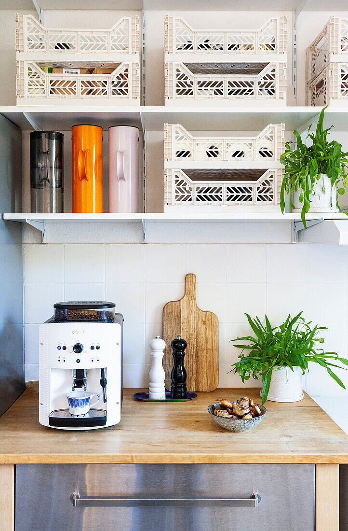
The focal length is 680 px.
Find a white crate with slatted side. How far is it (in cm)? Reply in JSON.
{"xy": [77, 84], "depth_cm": 218.4}
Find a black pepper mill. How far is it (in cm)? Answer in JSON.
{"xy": [179, 370], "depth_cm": 234.2}
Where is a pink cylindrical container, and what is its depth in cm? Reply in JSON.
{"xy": [123, 169], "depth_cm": 223.1}
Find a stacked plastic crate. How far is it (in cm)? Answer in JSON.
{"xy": [77, 64], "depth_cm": 221.0}
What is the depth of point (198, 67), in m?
2.24
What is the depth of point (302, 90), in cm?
246.2
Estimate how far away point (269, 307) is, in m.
2.50
